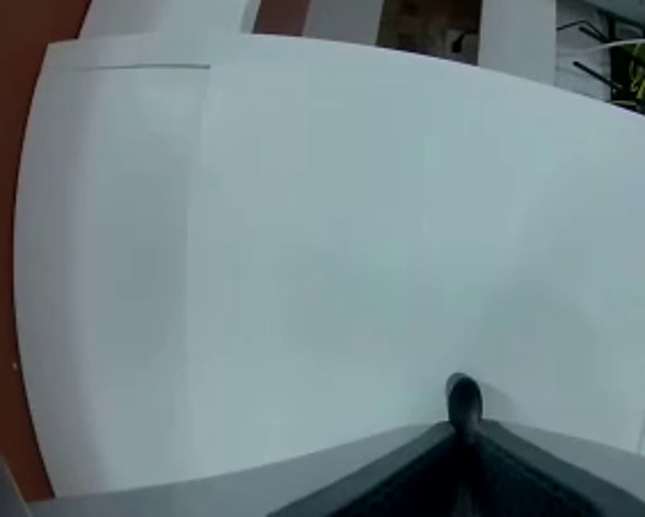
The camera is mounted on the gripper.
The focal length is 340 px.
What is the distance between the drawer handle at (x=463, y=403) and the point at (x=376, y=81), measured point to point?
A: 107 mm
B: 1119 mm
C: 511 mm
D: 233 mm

A

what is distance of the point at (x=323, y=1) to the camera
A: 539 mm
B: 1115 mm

A

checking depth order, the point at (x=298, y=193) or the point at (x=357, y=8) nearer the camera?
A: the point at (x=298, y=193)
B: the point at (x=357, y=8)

A

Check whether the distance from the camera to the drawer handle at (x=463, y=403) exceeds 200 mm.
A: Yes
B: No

B

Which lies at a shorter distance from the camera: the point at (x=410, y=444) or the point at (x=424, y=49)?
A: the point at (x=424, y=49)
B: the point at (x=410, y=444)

B

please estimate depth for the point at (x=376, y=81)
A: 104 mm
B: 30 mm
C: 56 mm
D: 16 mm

A

